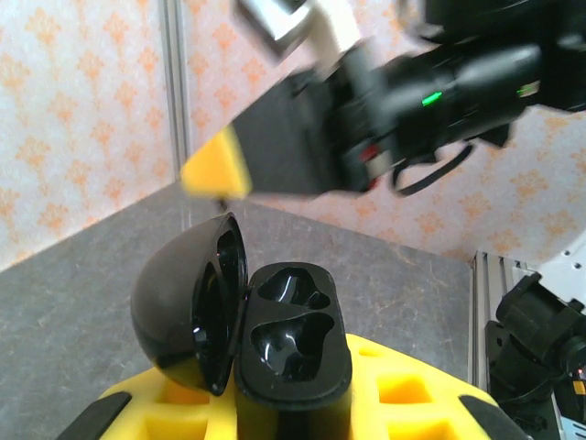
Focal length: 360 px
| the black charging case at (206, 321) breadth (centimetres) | 4.2 |
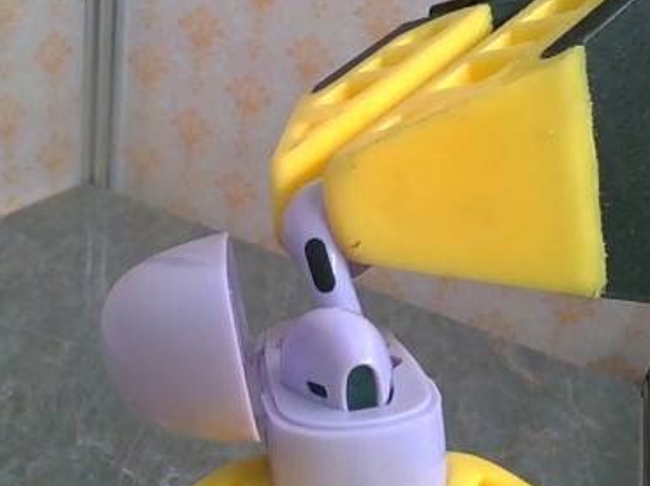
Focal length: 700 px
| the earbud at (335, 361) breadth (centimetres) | 1.4 |
